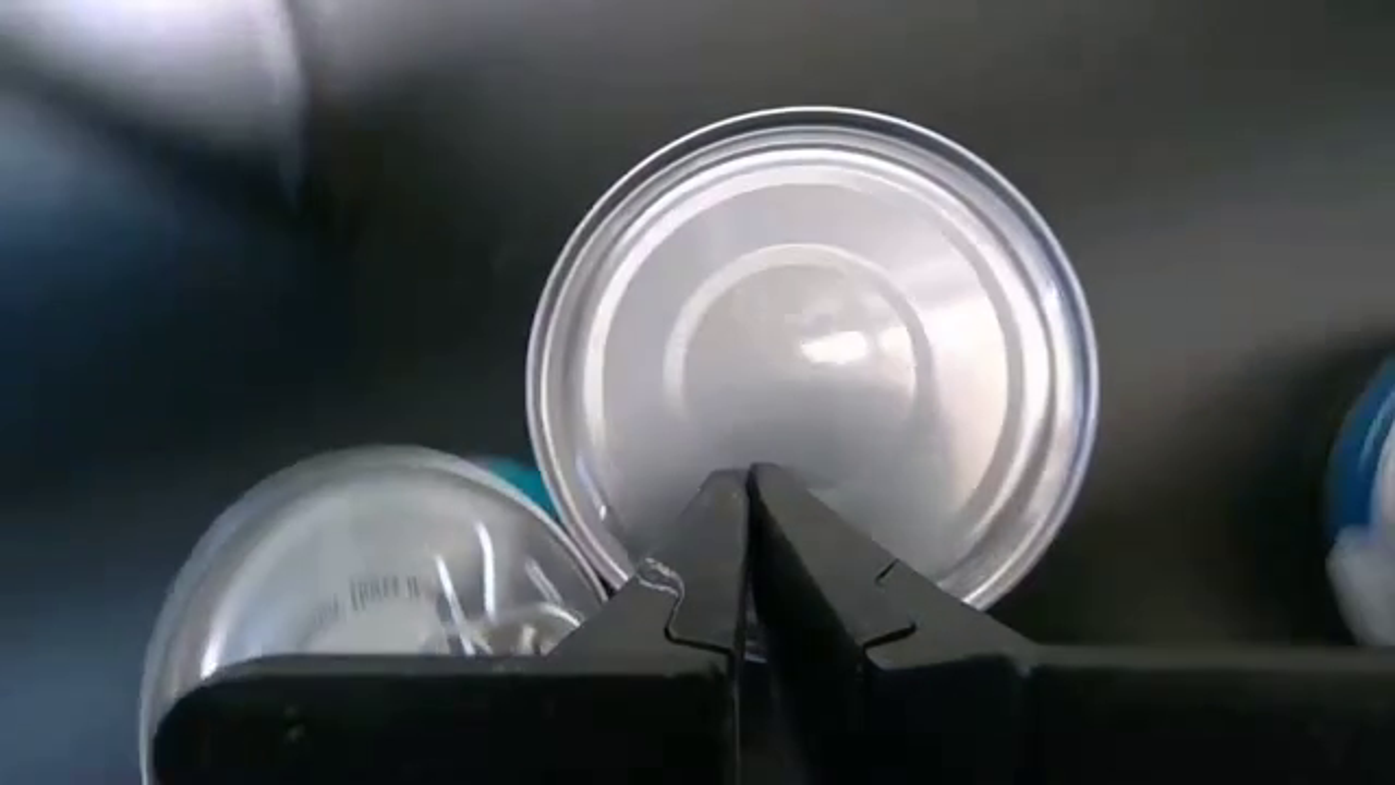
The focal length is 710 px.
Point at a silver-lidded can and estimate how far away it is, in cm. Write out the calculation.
Position in the image: (816, 317)
Edge pixels: (532, 334), (1094, 368)
Span in pixels = sqrt((1094 - 532)**2 + (368 - 334)**2) = 563 px
Actual span ~ 10.3 cm
Depth = focal length * actual span / span in pixels = 710 * 10.3 / 563 = 13.0 cm
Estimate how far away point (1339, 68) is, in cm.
12.0
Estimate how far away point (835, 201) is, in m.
0.13
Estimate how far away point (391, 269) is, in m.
0.15
